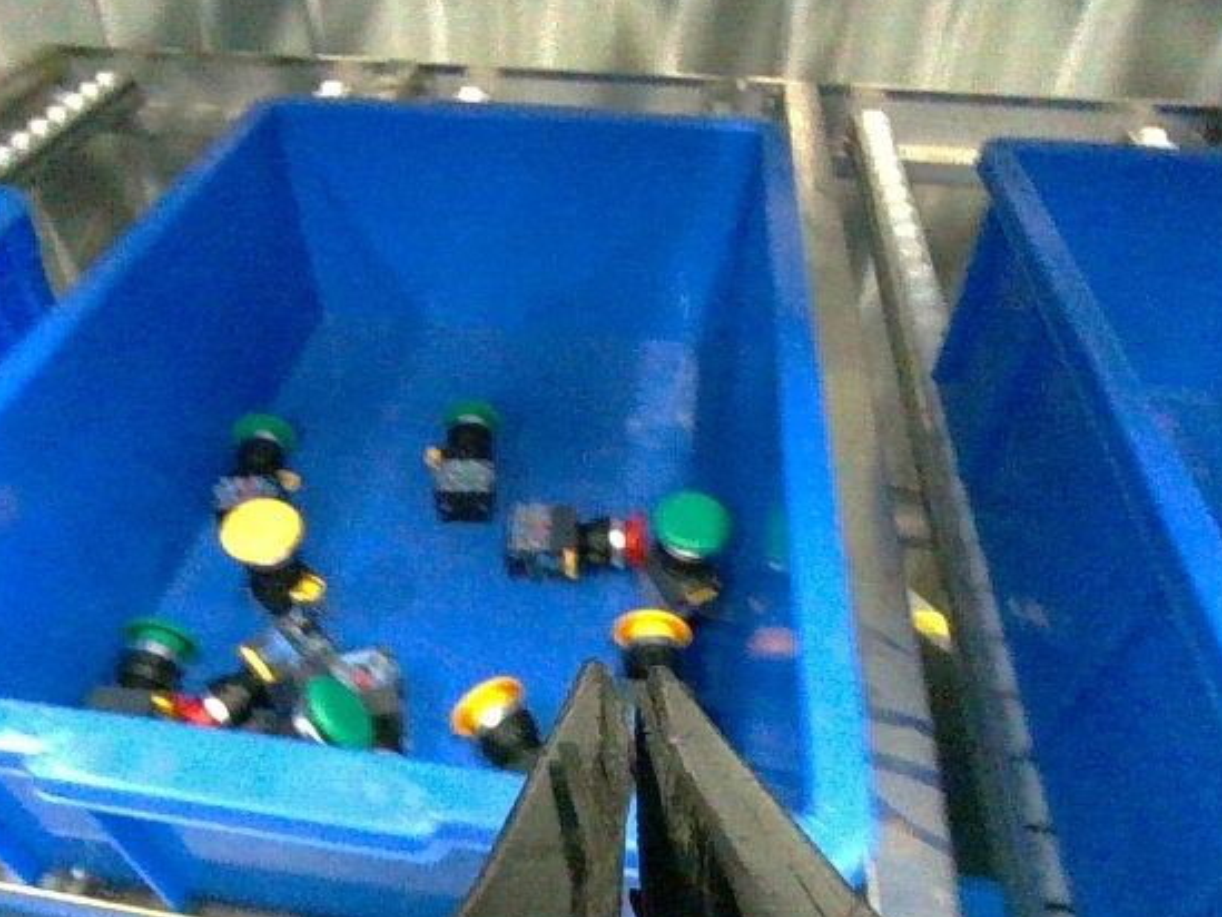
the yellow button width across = 42 millimeters
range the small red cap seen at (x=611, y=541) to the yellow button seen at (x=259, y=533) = 188 millimeters
